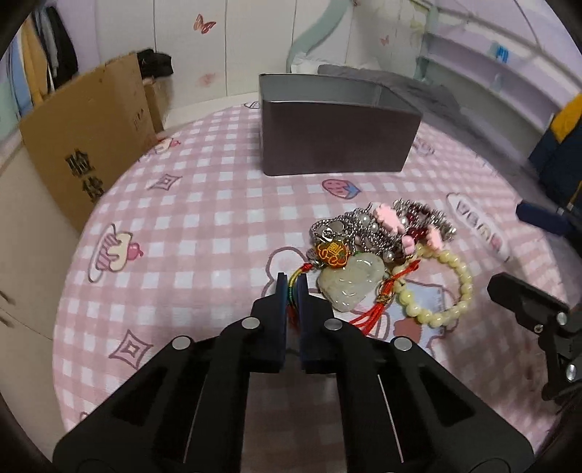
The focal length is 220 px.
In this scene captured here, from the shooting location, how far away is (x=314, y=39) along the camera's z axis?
1.006 meters

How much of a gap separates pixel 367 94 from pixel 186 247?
0.803ft

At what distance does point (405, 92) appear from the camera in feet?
3.366

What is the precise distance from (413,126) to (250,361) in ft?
0.672

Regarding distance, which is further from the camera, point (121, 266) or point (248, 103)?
point (248, 103)

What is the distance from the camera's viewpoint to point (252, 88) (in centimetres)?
117.3

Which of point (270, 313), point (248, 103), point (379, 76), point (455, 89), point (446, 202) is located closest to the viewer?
point (270, 313)

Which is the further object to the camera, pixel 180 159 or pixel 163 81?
pixel 163 81

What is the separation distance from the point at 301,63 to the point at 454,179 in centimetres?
125.2

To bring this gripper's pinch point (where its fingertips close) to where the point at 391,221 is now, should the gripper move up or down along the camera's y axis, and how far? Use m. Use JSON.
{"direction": "up", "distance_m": 0.036}

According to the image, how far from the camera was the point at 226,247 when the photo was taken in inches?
5.50

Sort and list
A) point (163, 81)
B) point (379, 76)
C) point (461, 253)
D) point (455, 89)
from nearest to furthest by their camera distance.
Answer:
point (461, 253)
point (163, 81)
point (379, 76)
point (455, 89)

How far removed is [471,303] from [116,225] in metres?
0.281

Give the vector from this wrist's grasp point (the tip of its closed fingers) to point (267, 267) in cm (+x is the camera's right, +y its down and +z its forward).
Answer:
(-1.4, -0.8, 0.2)

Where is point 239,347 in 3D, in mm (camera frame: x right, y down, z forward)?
(-17, 40, 64)

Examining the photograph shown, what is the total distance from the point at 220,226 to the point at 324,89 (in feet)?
0.600

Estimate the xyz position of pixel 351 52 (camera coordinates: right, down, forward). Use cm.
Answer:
(39.0, -113.2, 114.0)

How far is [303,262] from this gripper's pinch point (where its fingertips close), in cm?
1.5

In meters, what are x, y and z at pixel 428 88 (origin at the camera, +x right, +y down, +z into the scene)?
(0.900, -0.890, 1.087)

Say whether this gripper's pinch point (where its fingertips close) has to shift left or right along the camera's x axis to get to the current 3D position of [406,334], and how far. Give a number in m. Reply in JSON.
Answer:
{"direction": "right", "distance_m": 0.066}

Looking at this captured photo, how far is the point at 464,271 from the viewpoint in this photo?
130 mm

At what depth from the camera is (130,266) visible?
0.401 ft

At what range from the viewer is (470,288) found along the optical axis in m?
0.119

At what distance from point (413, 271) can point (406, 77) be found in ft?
4.877

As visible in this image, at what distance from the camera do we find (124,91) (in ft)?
1.453

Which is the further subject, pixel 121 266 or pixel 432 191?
pixel 432 191

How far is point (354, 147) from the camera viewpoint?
0.579 feet
